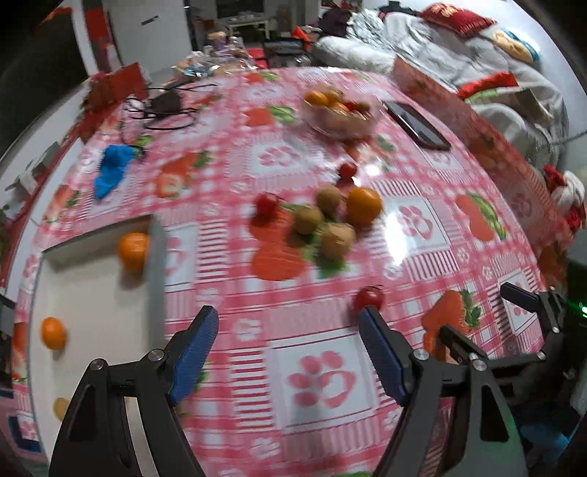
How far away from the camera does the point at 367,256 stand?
0.186 metres

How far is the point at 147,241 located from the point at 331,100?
0.294 m

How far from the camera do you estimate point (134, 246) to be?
0.526ft

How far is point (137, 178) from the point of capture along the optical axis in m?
0.254

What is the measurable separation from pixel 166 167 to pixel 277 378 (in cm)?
28.1

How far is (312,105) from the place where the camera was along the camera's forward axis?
24.0 cm

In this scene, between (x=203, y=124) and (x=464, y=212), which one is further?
(x=203, y=124)

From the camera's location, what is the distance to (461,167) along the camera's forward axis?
0.848 ft

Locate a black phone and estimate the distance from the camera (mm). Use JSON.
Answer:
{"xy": [418, 125], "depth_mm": 299}

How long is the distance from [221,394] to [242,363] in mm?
29

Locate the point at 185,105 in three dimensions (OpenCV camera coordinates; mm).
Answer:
(-218, -309, 372)

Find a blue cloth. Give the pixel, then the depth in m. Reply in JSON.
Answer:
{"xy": [112, 171], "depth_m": 0.251}

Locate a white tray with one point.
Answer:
[92,330]

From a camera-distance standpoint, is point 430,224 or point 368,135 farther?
point 368,135

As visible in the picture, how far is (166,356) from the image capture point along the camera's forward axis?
0.229ft

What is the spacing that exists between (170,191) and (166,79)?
12.109ft

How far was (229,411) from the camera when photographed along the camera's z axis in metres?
0.127

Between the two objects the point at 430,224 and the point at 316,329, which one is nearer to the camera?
the point at 316,329

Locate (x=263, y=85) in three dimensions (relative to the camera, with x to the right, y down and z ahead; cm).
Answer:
(-5.3, -36.5, 39.8)

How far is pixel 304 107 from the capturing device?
0.254 m
